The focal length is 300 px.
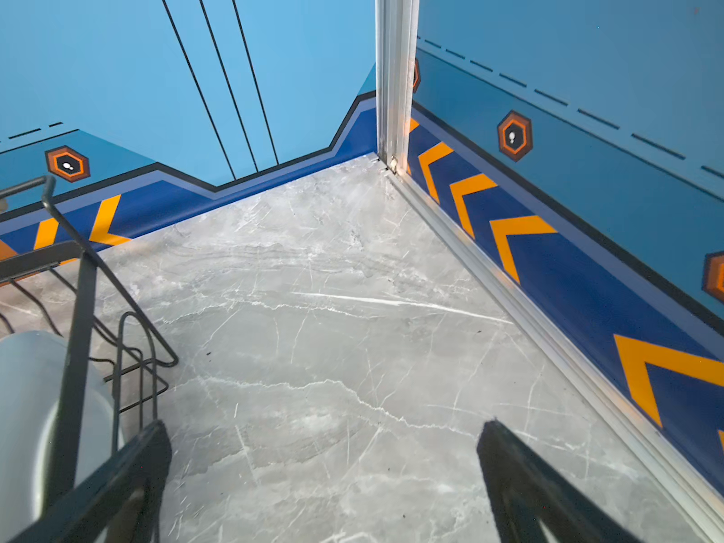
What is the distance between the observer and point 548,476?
0.078 m

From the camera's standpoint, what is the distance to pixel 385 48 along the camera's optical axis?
0.426 meters

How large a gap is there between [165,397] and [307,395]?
0.142m

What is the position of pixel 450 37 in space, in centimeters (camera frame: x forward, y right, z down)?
(36.1, 10.0, -25.5)

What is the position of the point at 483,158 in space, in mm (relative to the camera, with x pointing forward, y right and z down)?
(379, 141, -127)

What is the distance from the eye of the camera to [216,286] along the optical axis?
36.2cm

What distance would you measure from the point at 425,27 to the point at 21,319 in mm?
620

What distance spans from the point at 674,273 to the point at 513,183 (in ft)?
0.495

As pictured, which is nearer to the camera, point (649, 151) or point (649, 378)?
point (649, 151)

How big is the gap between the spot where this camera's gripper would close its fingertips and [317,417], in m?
0.194

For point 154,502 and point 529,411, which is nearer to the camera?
point 154,502

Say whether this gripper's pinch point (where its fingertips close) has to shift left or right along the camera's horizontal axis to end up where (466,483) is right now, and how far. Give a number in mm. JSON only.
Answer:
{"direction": "right", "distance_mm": 88}

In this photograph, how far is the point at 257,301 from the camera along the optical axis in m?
0.346

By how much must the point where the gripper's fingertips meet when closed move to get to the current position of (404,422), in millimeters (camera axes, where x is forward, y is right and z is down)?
(174, 46, 73)

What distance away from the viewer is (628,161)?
25.1 centimetres

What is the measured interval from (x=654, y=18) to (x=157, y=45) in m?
0.442

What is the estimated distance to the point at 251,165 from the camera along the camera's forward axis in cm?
46.2

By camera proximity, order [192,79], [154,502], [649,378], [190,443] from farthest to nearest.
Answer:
[192,79] > [649,378] > [190,443] > [154,502]

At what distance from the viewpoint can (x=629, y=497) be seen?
0.788ft

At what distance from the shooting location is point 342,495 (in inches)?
9.40

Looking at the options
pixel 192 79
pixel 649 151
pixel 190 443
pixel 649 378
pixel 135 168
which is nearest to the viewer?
pixel 649 151

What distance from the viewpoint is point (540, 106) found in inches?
11.62

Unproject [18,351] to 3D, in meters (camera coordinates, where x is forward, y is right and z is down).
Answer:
(0.151, -0.192, 0.042)

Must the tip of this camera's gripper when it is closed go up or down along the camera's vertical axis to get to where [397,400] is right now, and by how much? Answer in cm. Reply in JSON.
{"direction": "down", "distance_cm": 5.9}

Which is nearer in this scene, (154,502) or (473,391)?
(154,502)

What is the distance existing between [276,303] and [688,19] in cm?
36.8

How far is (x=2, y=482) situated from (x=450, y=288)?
0.348m
